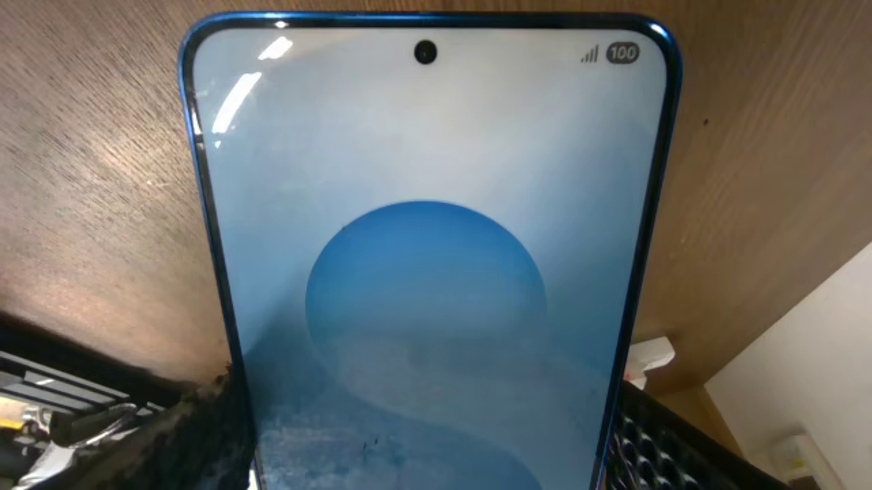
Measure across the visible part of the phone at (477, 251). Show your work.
Physical span: about 7.6 cm
Edge pixels: (211, 249), (644, 253)
Span in the image = sqrt((644 - 211)^2 + (253 - 249)^2) = 433 px
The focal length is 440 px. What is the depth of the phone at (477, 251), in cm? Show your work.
Depth = focal length * physical span / span in the image = 440 * 7.6 / 433 = 7.7 cm
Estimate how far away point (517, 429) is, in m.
0.091
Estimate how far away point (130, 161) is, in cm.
21.1
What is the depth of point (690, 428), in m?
0.072
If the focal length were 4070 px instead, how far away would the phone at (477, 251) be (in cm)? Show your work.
Depth = focal length * physical span / span in the image = 4070 * 7.6 / 433 = 71.4 cm
